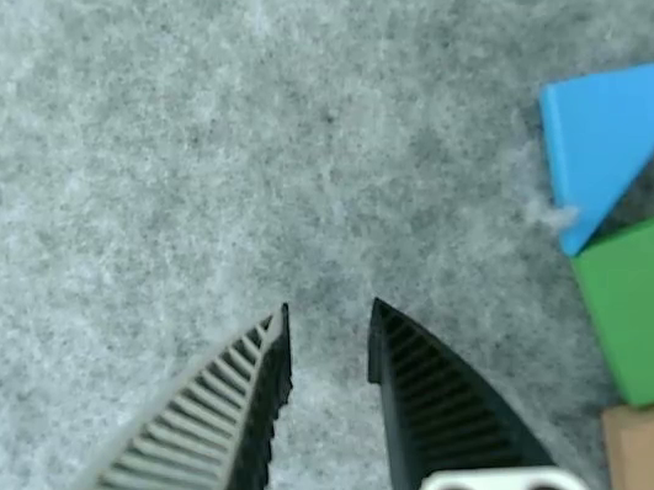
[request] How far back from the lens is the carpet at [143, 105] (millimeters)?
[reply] 127 mm
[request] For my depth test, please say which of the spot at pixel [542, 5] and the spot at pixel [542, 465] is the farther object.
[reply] the spot at pixel [542, 5]
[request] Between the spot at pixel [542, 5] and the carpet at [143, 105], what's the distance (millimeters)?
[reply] 88 mm
